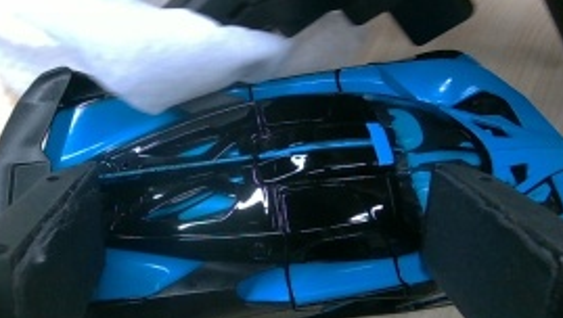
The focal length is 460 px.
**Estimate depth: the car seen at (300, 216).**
Its depth is about 3.7 in.

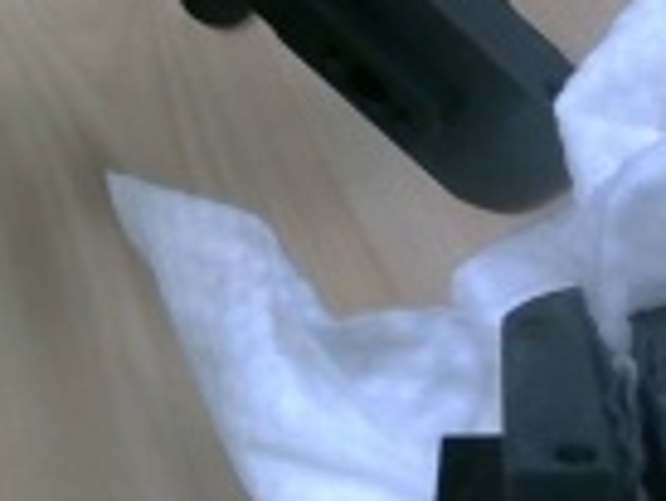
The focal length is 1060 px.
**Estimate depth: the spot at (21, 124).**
Its depth is about 10.7 in.

